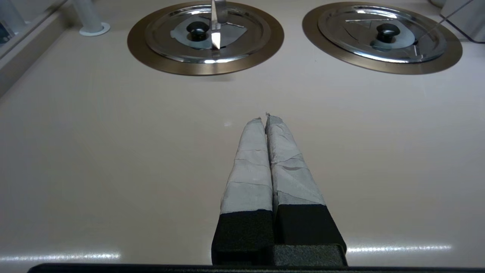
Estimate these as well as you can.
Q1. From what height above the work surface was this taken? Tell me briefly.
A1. It's 0.242 m up.

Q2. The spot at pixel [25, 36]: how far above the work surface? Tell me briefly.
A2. Its height is 0.022 m.

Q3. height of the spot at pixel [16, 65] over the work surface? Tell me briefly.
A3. It's 0.015 m up.

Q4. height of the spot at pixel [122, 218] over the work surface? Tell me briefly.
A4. Its height is 0.000 m.

